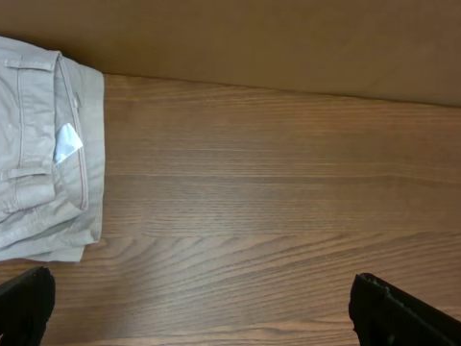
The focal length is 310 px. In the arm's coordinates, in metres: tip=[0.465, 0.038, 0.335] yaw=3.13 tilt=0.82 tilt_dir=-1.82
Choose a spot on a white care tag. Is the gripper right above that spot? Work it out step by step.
White care tag: pixel (69, 144)
Where the gripper would land: (140, 281)
Offset right in the picture ≈ -0.102 m
Offset up in the picture ≈ 0.164 m
Picture right, in the arm's axes = (cos(yaw), sin(yaw)) = (cos(3.13), sin(3.13)) = (-1.000, 0.012)
Picture up, in the arm's axes = (-sin(yaw), cos(yaw)) = (-0.012, -1.000)
Move = offset right * picture right + offset up * picture up = -0.102 * (-1.000, 0.012) + 0.164 * (-0.012, -1.000) = (0.100, -0.165) m
Goal = tip + move = (0.465, 0.038) + (0.100, -0.165) = (0.565, -0.127) m
Length of the move = sqrt(0.100^2 + (-0.165)^2) = 0.193 m
Lined up (within 0.02 m)? 0.193 >= 0.02, so no
